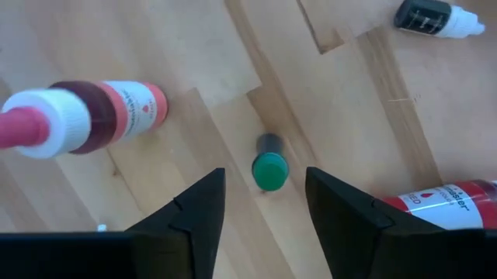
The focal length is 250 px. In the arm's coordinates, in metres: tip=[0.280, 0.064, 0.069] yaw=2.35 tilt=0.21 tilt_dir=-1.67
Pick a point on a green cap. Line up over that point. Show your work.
Green cap: pixel (269, 166)
Going straight down, the gripper lands at: (272, 168)
Offset right in the picture ~ -0.002 m
Offset up in the picture ~ 0.001 m
Picture right, in the arm's axes = (cos(yaw), sin(yaw)) = (cos(2.35), sin(2.35)) = (-0.703, 0.711)
Picture up, in the arm's axes = (-sin(yaw), cos(yaw)) = (-0.711, -0.703)
Move = offset right * picture right + offset up * picture up = -0.002 * (-0.703, 0.711) + 0.001 * (-0.711, -0.703) = (0.001, -0.002) m
New position = tip + move = (0.280, 0.064) + (0.001, -0.002) = (0.281, 0.062) m
Distance to move = sqrt(0.001**2 + (-0.002)**2) = 0.002 m
Lined up before the move (within 0.02 m)? 0.002 < 0.02, so yes
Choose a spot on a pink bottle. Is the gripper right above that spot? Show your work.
Pink bottle: pixel (74, 116)
Going straight down, the gripper lands at: (272, 168)
Offset right in the picture ~ -0.080 m
Offset up in the picture ~ 0.028 m
Picture right, in the arm's axes = (cos(yaw), sin(yaw)) = (cos(2.35), sin(2.35)) = (-0.703, 0.711)
Picture up, in the arm's axes = (-sin(yaw), cos(yaw)) = (-0.711, -0.703)
Move = offset right * picture right + offset up * picture up = -0.080 * (-0.703, 0.711) + 0.028 * (-0.711, -0.703) = (0.036, -0.077) m
New position = tip + move = (0.280, 0.064) + (0.036, -0.077) = (0.316, -0.013) m
Distance to move = sqrt(0.036**2 + (-0.077)**2) = 0.085 m
Lined up (within 0.02 m)? 0.085 >= 0.02, so no
